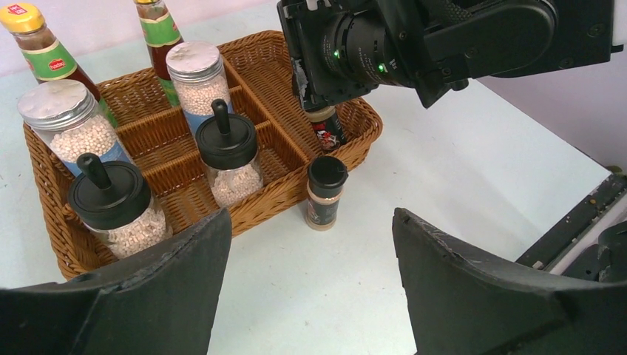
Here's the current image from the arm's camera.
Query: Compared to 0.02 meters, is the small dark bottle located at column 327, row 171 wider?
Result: yes
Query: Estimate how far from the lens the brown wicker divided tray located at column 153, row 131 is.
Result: 0.432 meters
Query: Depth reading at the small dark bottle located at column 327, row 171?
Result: 0.326 meters
